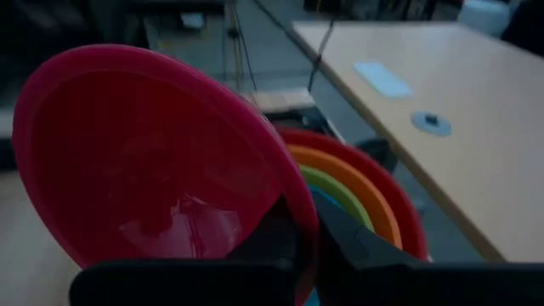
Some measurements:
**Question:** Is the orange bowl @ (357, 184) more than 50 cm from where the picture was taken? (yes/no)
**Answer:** no

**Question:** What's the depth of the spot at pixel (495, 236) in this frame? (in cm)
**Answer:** around 34.4 cm

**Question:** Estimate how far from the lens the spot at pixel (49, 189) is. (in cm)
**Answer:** around 12.3 cm

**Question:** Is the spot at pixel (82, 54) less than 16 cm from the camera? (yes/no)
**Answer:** yes

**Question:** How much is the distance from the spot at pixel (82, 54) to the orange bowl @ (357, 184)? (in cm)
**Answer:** around 29.8 cm

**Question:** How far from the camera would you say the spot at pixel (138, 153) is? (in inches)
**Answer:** around 5.2 in

